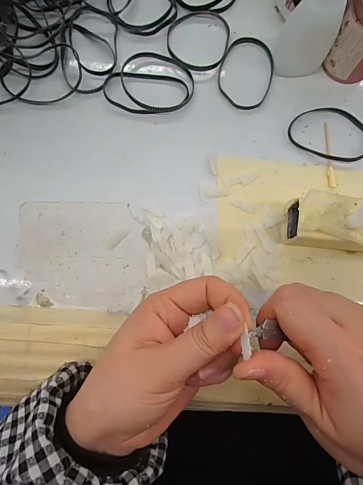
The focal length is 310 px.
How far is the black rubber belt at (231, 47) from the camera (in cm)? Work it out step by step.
Edges: (245, 36), (245, 111)
Actual span: about 6.6 cm
Span in the image = 111 - 36 = 75 px
Distance from the camera = focal length * actual span / span in the image = 310 * 6.6 / 75 = 27.3 cm
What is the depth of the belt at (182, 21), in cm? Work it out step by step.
Edges: (166, 41), (229, 40)
Actual span: about 5.7 cm
Span in the image = sqrt((229 - 166)^2 + (41 - 40)^2) = 63 px
Distance from the camera = focal length * actual span / span in the image = 310 * 5.7 / 63 = 28.0 cm
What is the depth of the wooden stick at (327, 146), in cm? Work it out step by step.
Edges: (324, 124), (333, 188)
Actual span: about 5.5 cm
Span in the image = sqrt((333 - 324)^2 + (188 - 124)^2) = 65 px
Distance from the camera = focal length * actual span / span in the image = 310 * 5.5 / 65 = 26.2 cm
